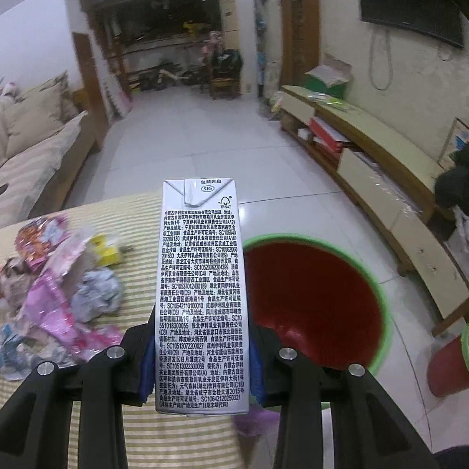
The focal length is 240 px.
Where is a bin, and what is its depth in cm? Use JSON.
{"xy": [315, 306], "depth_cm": 38.8}
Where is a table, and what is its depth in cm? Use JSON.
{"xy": [137, 222], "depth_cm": 41.8}
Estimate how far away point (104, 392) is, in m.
0.056
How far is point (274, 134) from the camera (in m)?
1.711
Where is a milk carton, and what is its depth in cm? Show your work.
Location: (200, 292)
Edge pixels: (158, 297), (246, 296)
Apparent size = sqrt((246 - 158)**2 + (297 - 296)**2) = 88 px
Real size ~ 3.7 cm
Distance = focal length * real size / apparent size = 240 * 3.7 / 88 = 10.1 cm
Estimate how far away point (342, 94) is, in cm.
122.8
